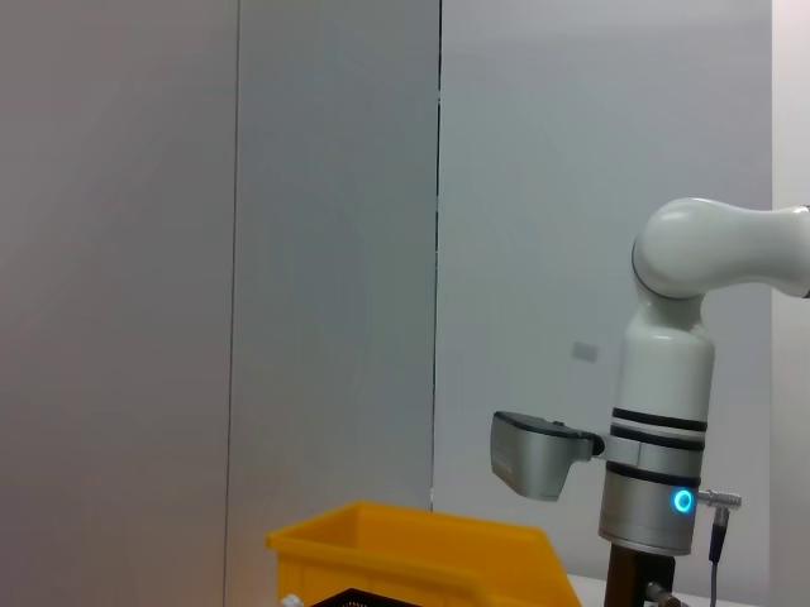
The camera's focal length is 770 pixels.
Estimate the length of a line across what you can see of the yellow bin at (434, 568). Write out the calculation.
True size ≈ 22.3 cm
Edges: (279, 555), (554, 555)
Size in the image = 554 − 279 = 275 px
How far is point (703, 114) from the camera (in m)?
0.897
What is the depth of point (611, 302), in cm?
93.0
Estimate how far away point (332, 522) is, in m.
0.679
